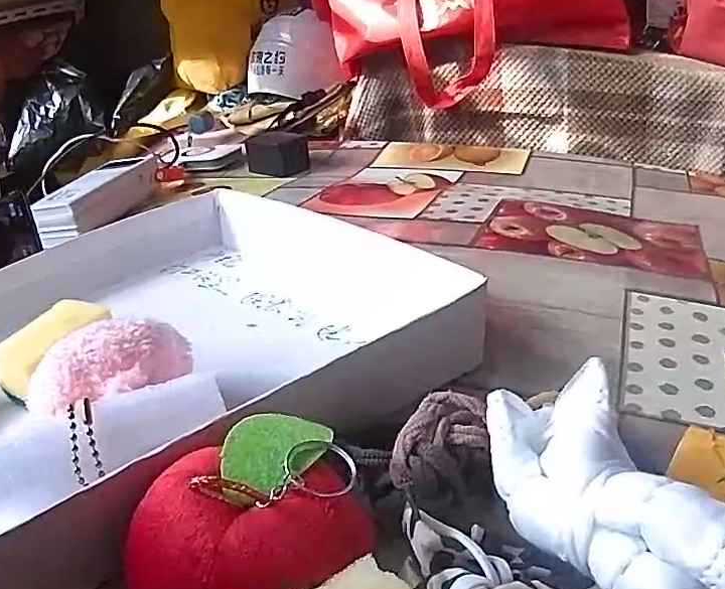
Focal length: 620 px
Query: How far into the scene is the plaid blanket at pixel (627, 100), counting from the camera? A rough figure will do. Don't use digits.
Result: sixty-eight centimetres
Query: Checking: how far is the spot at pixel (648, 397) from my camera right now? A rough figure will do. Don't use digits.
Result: twenty-five centimetres
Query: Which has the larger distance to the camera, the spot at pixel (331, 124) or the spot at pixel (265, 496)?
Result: the spot at pixel (331, 124)
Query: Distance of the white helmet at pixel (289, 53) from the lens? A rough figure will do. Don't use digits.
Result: ninety-six centimetres
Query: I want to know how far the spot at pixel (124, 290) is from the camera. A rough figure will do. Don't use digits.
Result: thirty-nine centimetres
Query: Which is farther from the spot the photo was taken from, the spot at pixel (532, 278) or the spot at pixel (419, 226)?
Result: the spot at pixel (419, 226)
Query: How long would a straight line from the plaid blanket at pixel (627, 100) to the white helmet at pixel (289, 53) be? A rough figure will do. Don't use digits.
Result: fifty-three centimetres
